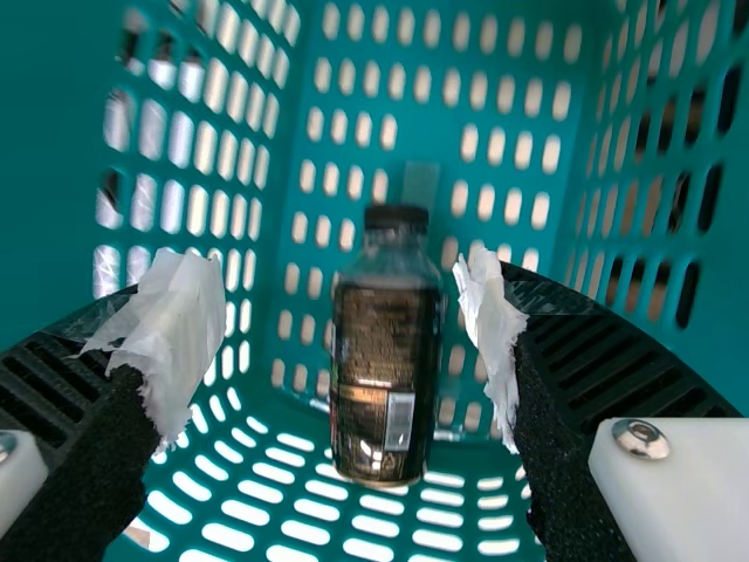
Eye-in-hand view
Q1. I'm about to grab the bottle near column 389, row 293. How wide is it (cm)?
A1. 6.2 cm, roughly.

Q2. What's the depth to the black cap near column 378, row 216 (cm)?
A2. The depth is 26.7 cm.

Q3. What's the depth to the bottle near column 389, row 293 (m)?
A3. That's 0.252 m.

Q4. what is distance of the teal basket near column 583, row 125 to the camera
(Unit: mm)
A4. Maybe 289 mm.

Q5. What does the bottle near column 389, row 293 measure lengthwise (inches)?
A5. I'd guess 6.4 in.

